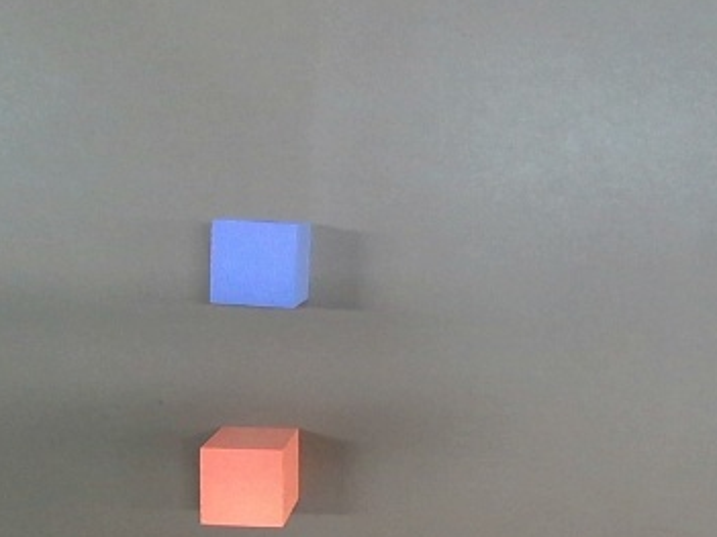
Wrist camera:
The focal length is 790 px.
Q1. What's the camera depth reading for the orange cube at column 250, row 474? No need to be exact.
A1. 59 centimeters.

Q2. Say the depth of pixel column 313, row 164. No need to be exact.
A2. 63 centimeters.

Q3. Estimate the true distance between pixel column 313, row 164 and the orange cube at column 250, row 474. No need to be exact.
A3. 24 centimeters.

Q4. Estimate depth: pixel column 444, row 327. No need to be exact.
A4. 62 centimeters.

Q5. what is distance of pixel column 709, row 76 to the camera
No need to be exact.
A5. 58 centimeters.

